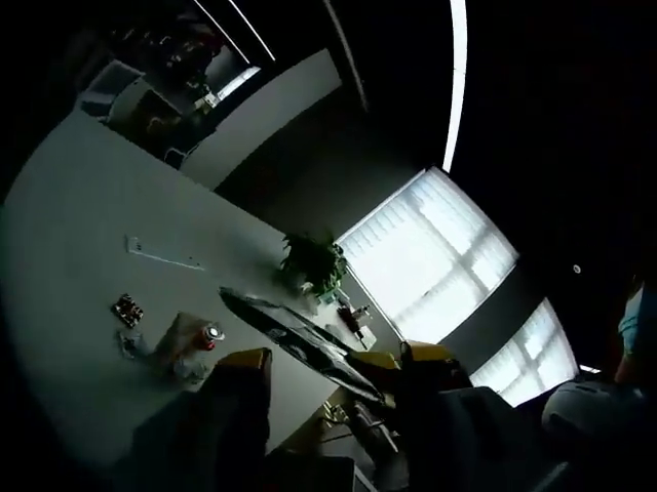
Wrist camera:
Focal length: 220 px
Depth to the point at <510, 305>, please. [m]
Close to 1.84 m.

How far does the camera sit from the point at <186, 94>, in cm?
Somewhere near 208 cm.

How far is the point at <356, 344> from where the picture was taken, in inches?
The point at <356, 344> sits about 53 in away.

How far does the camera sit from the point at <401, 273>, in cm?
About 245 cm.

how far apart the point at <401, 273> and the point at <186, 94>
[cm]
Around 401 cm, point to point.

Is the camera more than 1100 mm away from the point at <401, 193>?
yes

